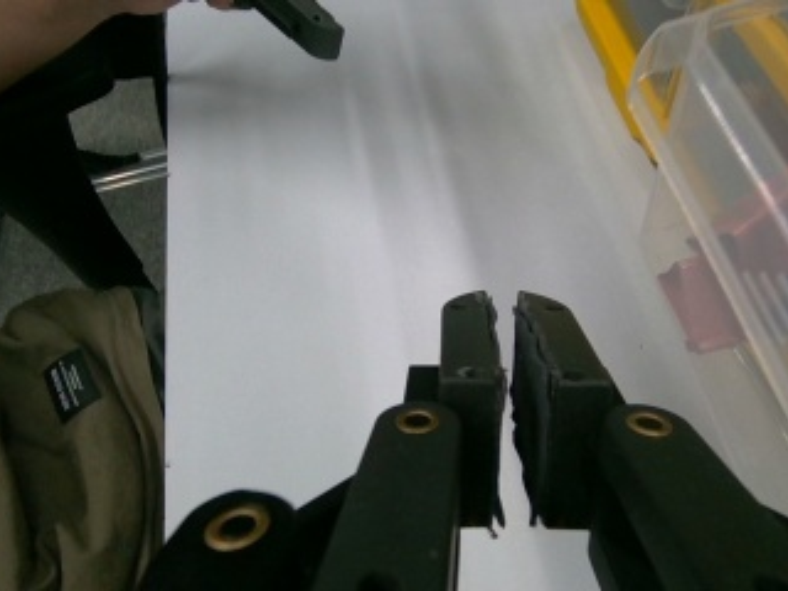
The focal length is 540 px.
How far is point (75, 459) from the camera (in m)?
0.336
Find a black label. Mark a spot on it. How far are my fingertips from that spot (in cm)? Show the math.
Where the fingertips would meet: at (490, 337), depth: about 11.2 cm
Black label: at (70, 380), depth: about 36.5 cm
Forward = object depth - fingertip depth = 36.5 - 11.2 = 25.3 cm
Right of the fingertips: about -26.9 cm
Down from the fingertips: about 4.9 cm
Distance = sqrt(forward^2 + right^2 + down^2) = sqrt(25.3^2 + (-26.9)^2 + 4.9^2) = 37.3 cm
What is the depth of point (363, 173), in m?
0.349
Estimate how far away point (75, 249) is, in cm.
49.8
